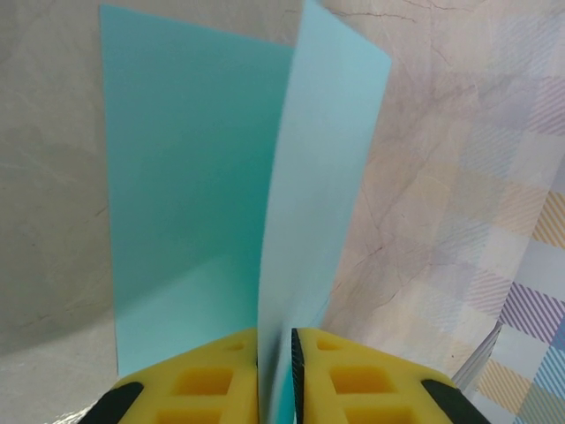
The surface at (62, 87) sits 6.9 centimetres from the camera.
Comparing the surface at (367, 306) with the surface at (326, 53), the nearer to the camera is the surface at (326, 53).
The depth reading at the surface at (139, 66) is 7.7 centimetres.
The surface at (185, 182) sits 9.5 centimetres from the camera.
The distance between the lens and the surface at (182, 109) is 8.7 centimetres.
